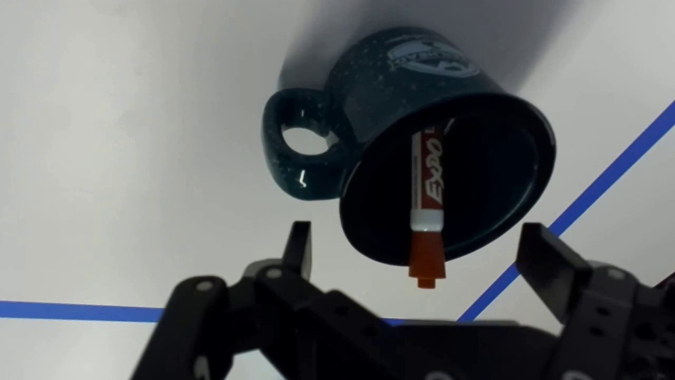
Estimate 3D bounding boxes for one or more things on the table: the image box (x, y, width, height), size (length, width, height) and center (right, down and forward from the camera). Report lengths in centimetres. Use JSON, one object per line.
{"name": "dark teal mug", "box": [262, 27, 294, 238], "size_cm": [11.8, 9.4, 8.8], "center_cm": [3.5, -2.4, 21.1]}

